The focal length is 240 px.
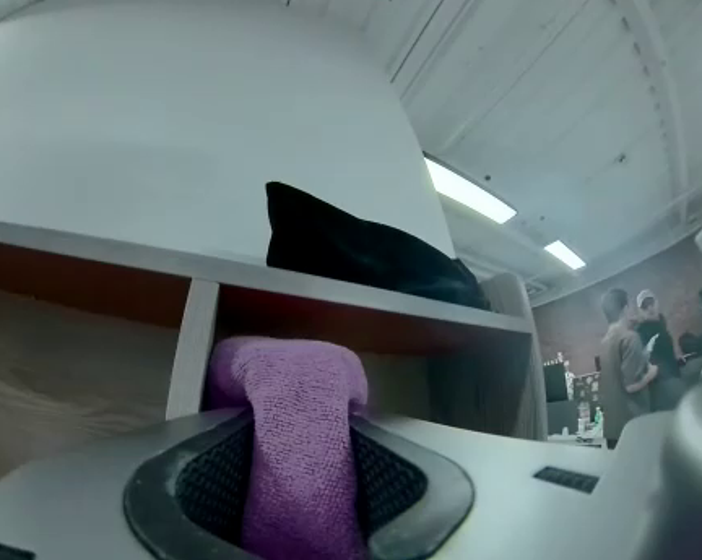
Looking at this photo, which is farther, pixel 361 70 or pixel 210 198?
pixel 361 70

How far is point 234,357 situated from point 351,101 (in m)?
0.616

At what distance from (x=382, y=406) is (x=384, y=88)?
822 millimetres

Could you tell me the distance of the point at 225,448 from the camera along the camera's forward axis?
0.059m

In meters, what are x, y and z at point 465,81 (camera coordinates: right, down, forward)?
(0.823, -1.291, 1.355)

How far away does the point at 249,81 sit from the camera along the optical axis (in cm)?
37.6

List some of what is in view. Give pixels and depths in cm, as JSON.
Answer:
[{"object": "purple cloth", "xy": [301, 474], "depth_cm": 6.9}, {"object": "black bag", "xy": [369, 247], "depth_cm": 21.3}]

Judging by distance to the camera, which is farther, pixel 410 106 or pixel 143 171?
pixel 410 106

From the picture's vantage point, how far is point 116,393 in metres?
0.134

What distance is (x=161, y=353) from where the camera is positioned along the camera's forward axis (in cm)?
16.6

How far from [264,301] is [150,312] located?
0.332 ft

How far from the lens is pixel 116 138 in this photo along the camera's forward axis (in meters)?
0.205

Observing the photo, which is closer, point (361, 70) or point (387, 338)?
point (387, 338)

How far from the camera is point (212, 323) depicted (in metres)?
0.085

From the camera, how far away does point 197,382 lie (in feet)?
0.262

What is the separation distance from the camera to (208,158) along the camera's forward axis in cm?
26.4

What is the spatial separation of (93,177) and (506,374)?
1.611 ft

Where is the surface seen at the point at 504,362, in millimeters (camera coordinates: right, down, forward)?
(146, 76, 215)
